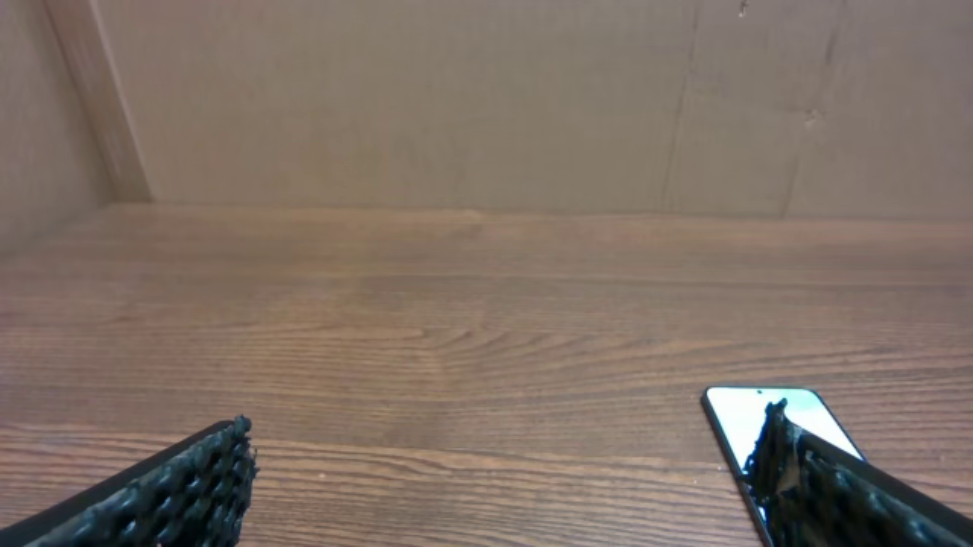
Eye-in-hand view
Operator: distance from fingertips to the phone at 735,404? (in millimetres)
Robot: 283 mm
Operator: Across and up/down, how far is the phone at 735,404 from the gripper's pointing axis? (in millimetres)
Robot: right: 162 mm; down: 146 mm
